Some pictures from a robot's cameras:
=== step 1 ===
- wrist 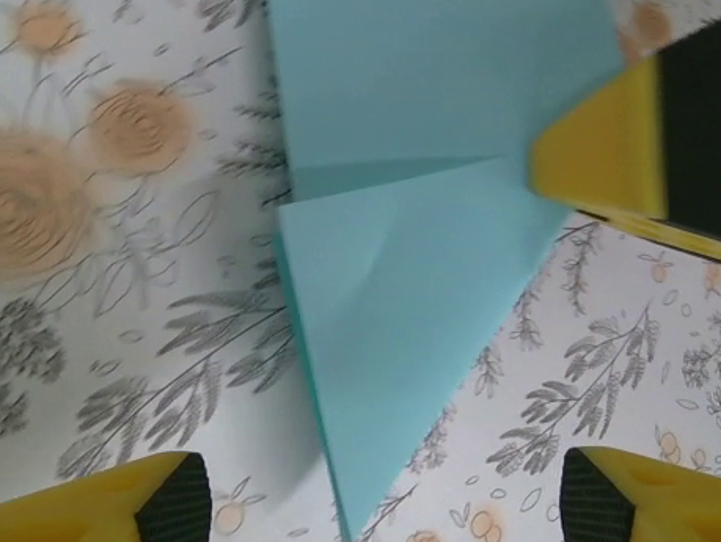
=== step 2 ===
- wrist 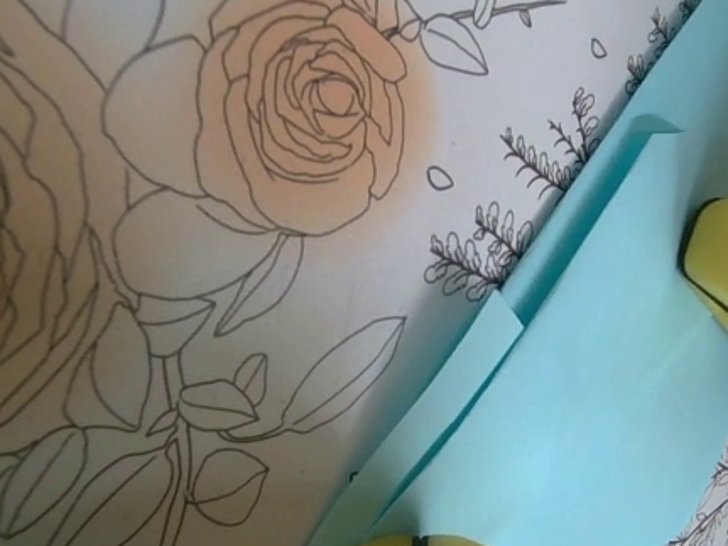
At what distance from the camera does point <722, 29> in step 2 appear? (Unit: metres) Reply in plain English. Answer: Estimated at 0.120 meters.
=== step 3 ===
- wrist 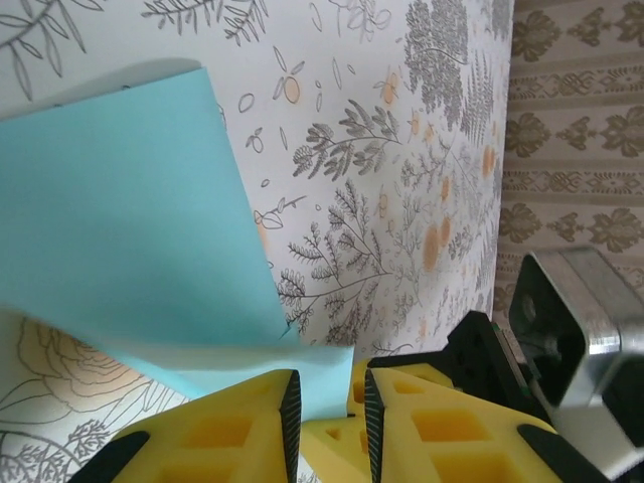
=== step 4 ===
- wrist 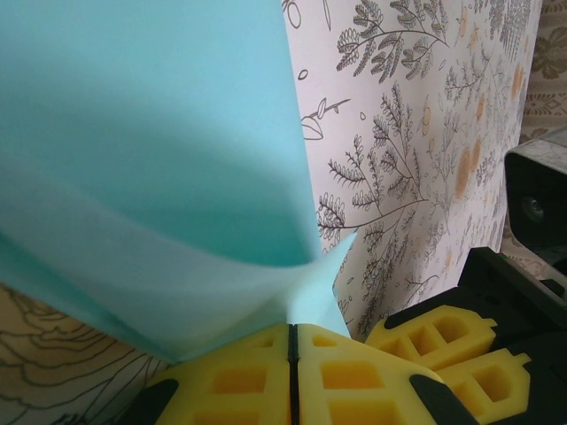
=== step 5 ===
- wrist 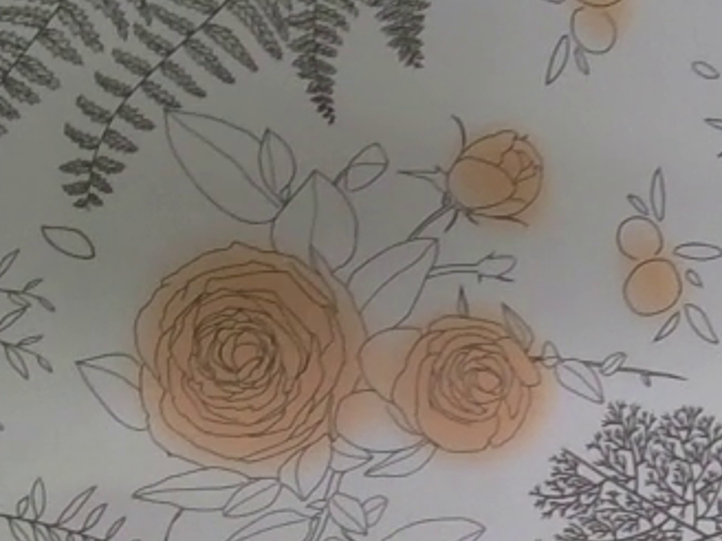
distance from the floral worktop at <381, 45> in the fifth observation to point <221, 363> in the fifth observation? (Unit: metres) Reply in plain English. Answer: I get 0.065 meters.
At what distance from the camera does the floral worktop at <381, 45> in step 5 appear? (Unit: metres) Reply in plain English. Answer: Close to 0.163 meters.
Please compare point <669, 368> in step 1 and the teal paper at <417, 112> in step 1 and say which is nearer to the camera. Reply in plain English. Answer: The teal paper at <417, 112> in step 1 is in front.
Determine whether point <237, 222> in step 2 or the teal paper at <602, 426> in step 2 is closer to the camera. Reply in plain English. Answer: Point <237, 222> in step 2 is in front.
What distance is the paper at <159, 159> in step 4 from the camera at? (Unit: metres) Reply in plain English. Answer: Estimated at 0.059 meters.
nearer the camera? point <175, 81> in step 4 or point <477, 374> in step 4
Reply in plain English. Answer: Point <175, 81> in step 4 is closer to the camera.
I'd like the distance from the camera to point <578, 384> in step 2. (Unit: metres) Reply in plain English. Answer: It's about 0.111 meters away.
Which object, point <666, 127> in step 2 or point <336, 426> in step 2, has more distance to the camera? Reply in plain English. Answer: Point <666, 127> in step 2 is the farther one.
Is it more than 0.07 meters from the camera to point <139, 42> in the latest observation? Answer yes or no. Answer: yes
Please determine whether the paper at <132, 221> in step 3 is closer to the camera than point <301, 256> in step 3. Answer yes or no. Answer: yes
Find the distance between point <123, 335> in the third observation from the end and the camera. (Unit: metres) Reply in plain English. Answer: It's roughly 0.098 meters from the lens.
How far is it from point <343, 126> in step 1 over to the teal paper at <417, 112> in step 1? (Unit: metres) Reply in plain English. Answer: I get 0.022 meters.
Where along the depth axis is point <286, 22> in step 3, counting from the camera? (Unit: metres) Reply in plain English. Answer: It's roughly 0.139 meters from the lens.
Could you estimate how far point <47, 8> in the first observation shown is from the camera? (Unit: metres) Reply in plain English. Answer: Maybe 0.176 meters.
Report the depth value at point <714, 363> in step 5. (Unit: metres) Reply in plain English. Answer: Roughly 0.170 meters.
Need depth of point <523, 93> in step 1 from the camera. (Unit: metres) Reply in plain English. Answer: It's 0.164 meters away.
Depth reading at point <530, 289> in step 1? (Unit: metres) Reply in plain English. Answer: The camera is 0.238 meters from point <530, 289> in step 1.
